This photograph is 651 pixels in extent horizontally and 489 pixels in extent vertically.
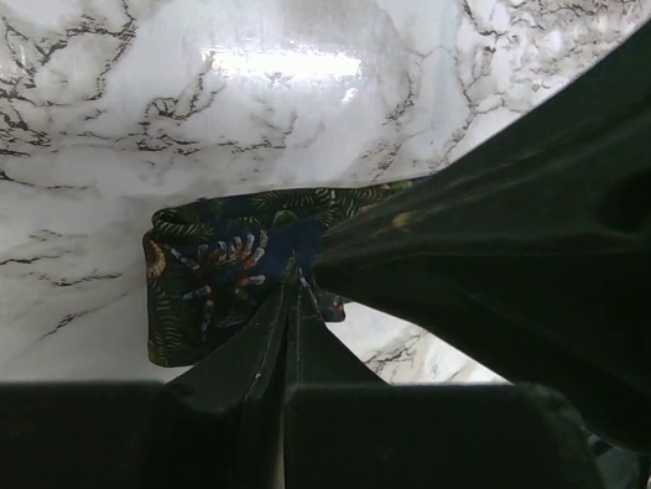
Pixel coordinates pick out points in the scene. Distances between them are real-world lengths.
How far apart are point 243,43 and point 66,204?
6.9 centimetres

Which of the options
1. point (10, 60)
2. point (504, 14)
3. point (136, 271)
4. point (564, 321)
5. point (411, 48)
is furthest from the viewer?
point (504, 14)

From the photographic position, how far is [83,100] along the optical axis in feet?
0.406

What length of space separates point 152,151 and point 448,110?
12.0 cm

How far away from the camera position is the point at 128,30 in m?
0.126

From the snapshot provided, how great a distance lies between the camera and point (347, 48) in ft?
0.542

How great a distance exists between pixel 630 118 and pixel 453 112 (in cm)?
14.1

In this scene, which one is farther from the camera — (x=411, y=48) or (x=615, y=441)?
(x=411, y=48)

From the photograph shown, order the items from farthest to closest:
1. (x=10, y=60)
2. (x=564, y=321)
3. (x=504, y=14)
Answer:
(x=504, y=14)
(x=10, y=60)
(x=564, y=321)

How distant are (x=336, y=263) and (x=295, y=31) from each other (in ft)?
0.278

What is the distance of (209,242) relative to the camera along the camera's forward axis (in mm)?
134

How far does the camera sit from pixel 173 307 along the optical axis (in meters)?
0.131

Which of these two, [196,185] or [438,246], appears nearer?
[438,246]

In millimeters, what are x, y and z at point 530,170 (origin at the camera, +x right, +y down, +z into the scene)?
(31, -11, 74)

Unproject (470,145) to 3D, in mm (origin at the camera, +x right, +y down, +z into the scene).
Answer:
(62, -43, 209)

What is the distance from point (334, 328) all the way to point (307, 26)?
108mm

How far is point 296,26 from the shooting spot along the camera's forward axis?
0.502 ft

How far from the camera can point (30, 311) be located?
0.127 m

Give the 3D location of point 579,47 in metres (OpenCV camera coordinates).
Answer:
(0.126, -0.097, 0.240)

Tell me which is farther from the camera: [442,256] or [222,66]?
[222,66]

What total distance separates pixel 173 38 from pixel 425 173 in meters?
0.109

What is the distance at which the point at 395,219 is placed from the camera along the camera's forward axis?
0.321 feet

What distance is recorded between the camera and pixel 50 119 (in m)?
0.120
